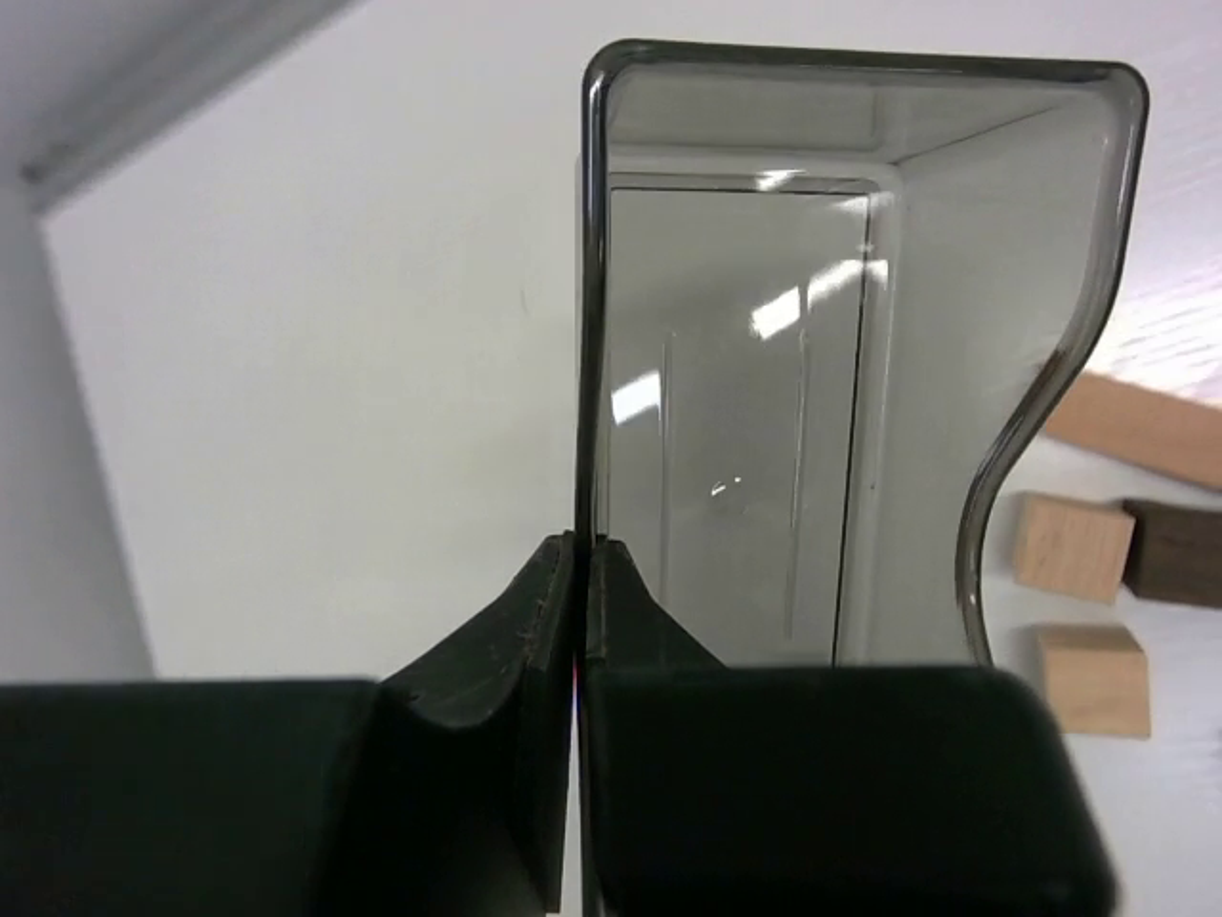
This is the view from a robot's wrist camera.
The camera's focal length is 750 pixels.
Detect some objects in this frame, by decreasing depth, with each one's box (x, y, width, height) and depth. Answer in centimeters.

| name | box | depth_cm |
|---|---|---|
| long brown wooden block | [1044, 374, 178, 115] | 24.4 |
| light wooden block | [1037, 625, 114, 112] | 24.4 |
| light wooden block | [1014, 493, 120, 111] | 24.4 |
| dark brown wooden block | [1123, 501, 99, 107] | 23.4 |

